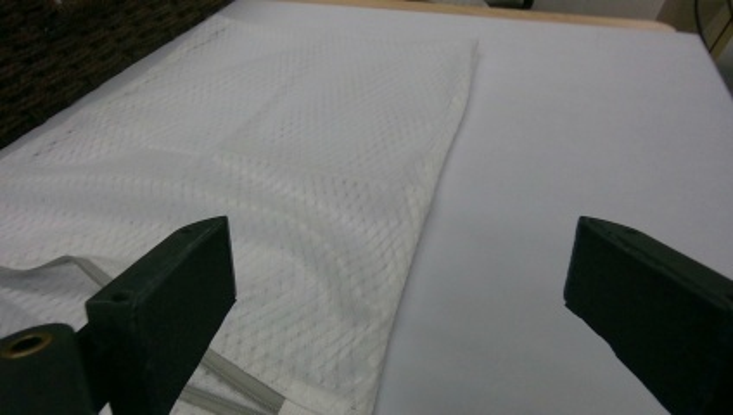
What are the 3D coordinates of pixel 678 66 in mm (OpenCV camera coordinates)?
(249, -112, 297)

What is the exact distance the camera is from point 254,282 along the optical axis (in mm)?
181

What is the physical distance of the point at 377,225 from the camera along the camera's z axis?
20.1 cm

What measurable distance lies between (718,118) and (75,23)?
471mm

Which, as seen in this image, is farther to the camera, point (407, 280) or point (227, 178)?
point (227, 178)

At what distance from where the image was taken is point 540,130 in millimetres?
250

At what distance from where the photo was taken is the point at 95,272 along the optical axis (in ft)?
0.608

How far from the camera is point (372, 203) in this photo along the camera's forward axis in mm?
212

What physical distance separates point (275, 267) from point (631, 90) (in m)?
0.284

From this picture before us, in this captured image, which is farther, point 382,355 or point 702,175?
point 702,175

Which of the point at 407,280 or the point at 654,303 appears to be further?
the point at 407,280

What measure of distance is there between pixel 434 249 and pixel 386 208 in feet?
0.120

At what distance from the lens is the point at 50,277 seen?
0.613ft

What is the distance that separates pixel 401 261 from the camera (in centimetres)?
18.5

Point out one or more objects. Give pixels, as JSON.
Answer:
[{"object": "white mesh laundry bag", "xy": [260, 156]}]

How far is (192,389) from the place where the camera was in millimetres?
149

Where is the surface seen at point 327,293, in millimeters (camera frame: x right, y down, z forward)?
(-18, 40, 176)

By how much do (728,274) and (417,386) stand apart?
0.153 metres
